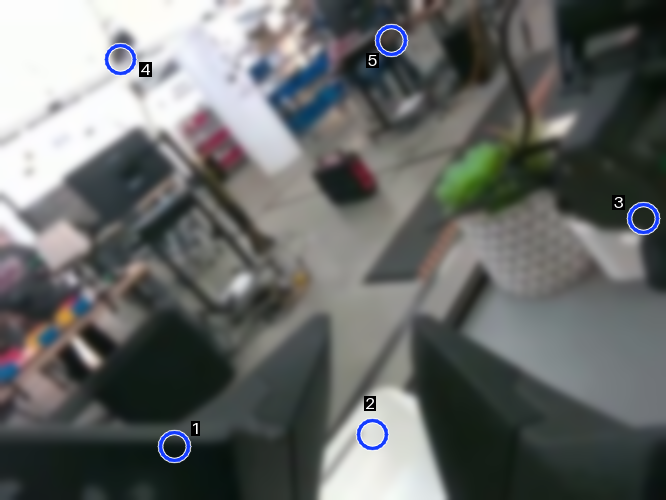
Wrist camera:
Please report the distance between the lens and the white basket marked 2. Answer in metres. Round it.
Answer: The camera sees the white basket marked 2 at a depth of 0.4 meters.
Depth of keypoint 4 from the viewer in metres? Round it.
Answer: Keypoint 4 appears at a camera distance of 4.7 meters.
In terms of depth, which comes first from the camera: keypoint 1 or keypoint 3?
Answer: Comparing keypoint 1 and keypoint 3, the smaller distance from the camera belongs to keypoint 1.
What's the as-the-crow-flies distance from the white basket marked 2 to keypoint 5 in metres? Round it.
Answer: Going straight from the white basket marked 2 to keypoint 5 covers 4.5 meters.
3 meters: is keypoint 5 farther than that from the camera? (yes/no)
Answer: yes
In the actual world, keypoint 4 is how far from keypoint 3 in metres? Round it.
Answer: In the real scene, keypoint 4 and keypoint 3 are separated by 5.4 meters, point to point.
